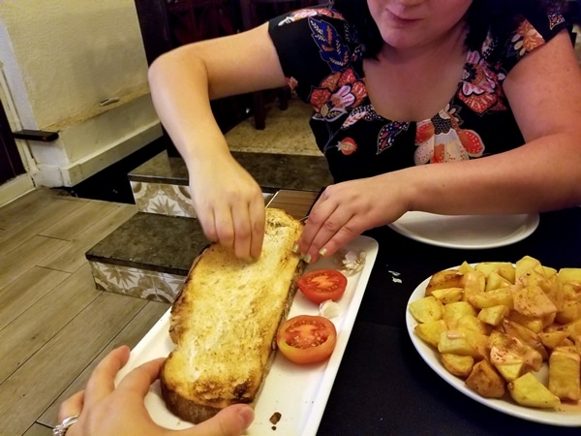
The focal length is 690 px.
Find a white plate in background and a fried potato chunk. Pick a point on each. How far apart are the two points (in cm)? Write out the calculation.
White plate in background: pixel (465, 230), depth ≈ 90.7 cm
Fried potato chunk: pixel (565, 373), depth ≈ 65.0 cm
Gap across the image ≈ 13.3 cm
Depth gap = 90.7 − 65.0 = 25.7 cm
Total distance = √(gap across the image² + depth gap²) = √(13.3² + 25.7²) = 28.9 cm
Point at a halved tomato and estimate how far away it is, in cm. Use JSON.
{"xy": [307, 339], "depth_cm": 75.2}
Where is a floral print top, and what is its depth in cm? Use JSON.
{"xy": [385, 139], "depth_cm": 108.4}
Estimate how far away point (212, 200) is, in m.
0.867
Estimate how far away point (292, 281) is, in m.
0.840
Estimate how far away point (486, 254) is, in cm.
86.5
